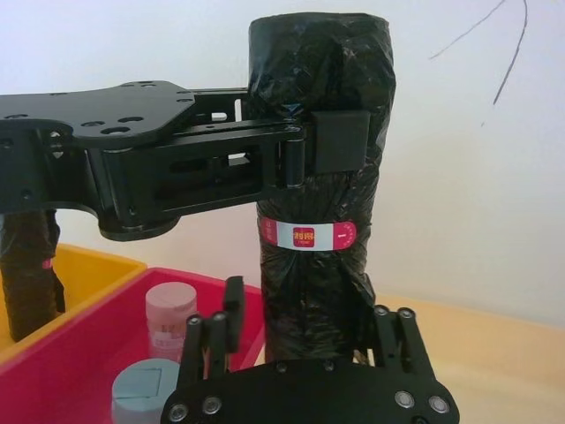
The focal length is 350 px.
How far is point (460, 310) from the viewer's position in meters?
0.39

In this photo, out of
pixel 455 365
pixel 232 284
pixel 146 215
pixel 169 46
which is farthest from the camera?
pixel 169 46

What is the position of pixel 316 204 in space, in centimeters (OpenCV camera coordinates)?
(1.1, -0.3, 12.1)

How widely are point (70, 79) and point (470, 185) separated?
1.812ft

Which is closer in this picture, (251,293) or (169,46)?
(251,293)

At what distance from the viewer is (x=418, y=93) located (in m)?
0.38

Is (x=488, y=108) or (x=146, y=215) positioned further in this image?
(x=488, y=108)

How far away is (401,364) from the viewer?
0.12 m

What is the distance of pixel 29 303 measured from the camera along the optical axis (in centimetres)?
36.7

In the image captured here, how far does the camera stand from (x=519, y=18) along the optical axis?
1.107 feet

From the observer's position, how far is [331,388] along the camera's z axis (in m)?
0.10

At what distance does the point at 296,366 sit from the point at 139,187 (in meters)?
0.07

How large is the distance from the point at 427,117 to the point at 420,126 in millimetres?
13

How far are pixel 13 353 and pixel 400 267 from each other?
15.97 inches

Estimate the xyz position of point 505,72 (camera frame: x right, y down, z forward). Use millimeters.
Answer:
(228, -144, 354)

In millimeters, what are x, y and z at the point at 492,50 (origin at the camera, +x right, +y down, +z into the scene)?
(213, -165, 352)

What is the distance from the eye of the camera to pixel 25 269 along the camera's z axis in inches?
13.90

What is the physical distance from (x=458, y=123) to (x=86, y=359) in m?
0.45

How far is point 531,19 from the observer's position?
0.34 m

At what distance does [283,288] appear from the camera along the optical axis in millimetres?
140

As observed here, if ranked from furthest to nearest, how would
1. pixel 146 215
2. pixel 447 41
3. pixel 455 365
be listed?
pixel 455 365, pixel 447 41, pixel 146 215

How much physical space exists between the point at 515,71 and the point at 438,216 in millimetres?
171
